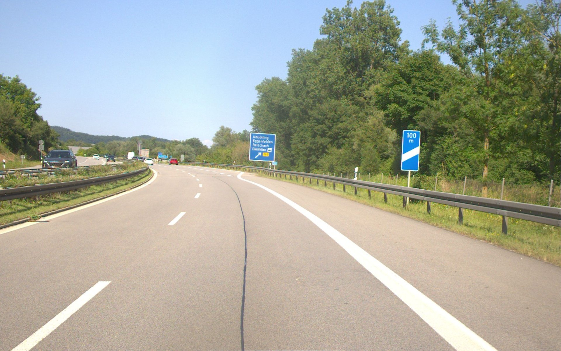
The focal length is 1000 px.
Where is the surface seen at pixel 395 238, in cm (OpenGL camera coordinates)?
(225, -127, -1927)

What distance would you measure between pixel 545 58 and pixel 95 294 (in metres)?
37.5

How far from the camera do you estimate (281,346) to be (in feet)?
27.0

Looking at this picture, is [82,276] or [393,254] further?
[393,254]

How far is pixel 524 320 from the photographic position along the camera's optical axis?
9526 millimetres

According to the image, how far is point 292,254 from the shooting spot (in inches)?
641

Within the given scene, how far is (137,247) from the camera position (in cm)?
1740

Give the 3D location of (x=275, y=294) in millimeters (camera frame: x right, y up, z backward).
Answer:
(-32, -1371, -11258)

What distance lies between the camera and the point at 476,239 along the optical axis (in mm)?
19128

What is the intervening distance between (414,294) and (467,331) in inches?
97.7

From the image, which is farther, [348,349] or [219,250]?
[219,250]

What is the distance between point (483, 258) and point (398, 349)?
24.8 ft

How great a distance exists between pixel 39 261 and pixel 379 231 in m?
8.41

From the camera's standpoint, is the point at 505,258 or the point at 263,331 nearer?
the point at 263,331

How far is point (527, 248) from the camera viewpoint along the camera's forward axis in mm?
16864

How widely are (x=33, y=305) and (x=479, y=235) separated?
458 inches

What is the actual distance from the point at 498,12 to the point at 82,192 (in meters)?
21.0

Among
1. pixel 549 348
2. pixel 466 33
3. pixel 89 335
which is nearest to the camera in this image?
pixel 549 348

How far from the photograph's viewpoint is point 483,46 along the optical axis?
48.1 meters

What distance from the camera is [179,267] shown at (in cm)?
1421

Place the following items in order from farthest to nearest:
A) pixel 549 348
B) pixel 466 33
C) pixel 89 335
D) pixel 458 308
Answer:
pixel 466 33 > pixel 458 308 > pixel 89 335 > pixel 549 348

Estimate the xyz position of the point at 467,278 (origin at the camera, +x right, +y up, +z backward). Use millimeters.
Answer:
(2434, -1369, -12907)

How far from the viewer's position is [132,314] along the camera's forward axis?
983 centimetres
